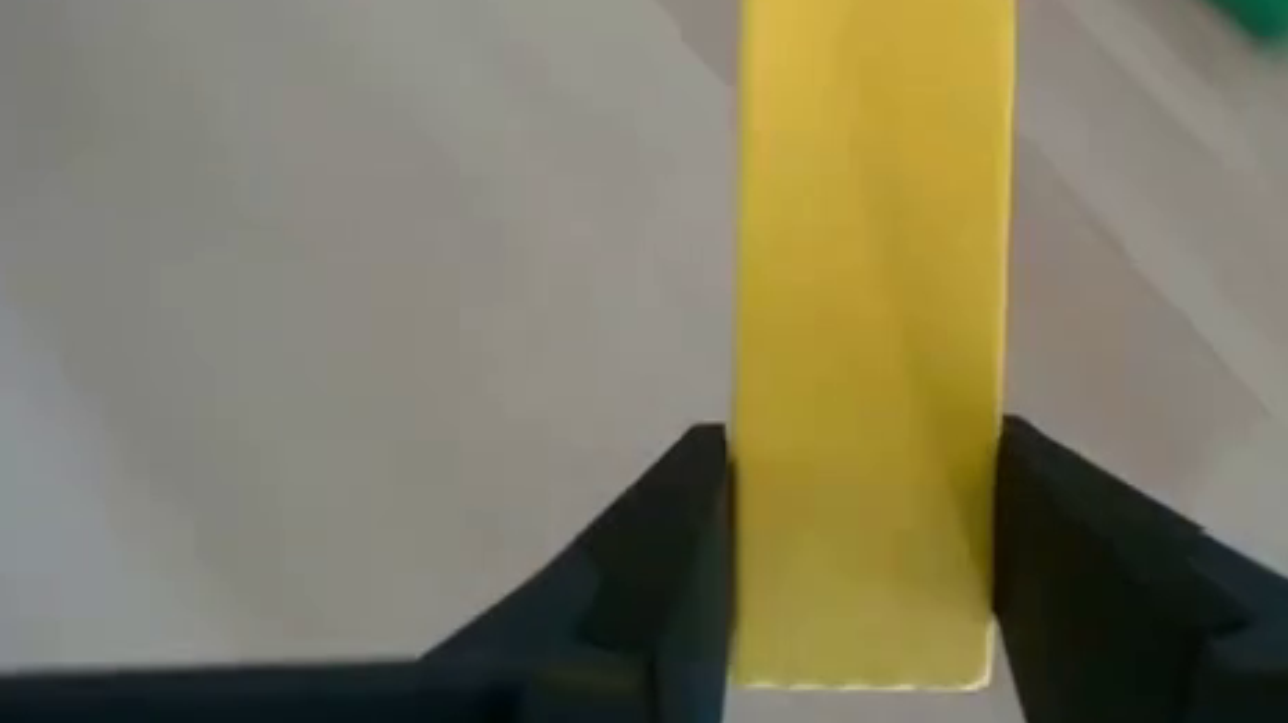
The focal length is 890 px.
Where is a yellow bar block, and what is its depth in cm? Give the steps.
Location: (873, 236)
Edges: (740, 265), (1003, 273)
Size in pixels = √((1003 − 740)² + (273 − 265)²) = 263 px
Physical size ≈ 2.8 cm
Depth = focal length × physical size / size in pixels = 890 × 2.8 / 263 = 9.5 cm
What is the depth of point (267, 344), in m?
0.23
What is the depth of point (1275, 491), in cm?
20.8
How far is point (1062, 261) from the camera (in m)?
0.22
